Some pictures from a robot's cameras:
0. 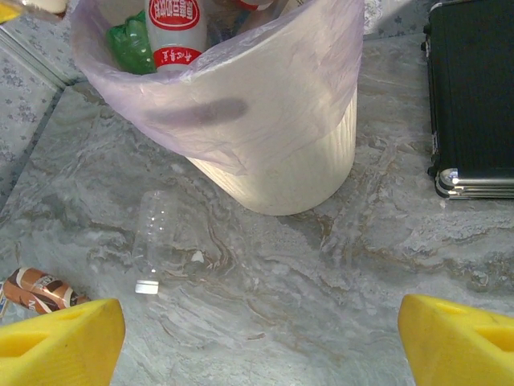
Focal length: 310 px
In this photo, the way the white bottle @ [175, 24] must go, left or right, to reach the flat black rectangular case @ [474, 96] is right.
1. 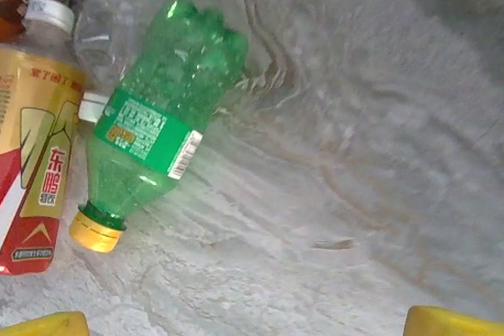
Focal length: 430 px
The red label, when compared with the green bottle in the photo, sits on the left.
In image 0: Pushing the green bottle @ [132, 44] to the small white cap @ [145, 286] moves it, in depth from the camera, farther
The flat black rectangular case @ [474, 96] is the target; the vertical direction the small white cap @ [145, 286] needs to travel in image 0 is up.
